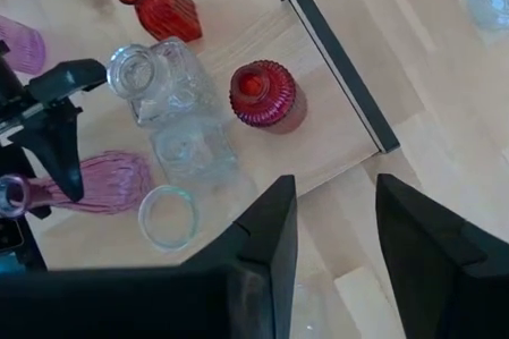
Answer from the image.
1. From the jaws, how far left or right is the red vase at [164, 6]? (in cm) Return JSON. Count right as positive.
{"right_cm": -15.6}
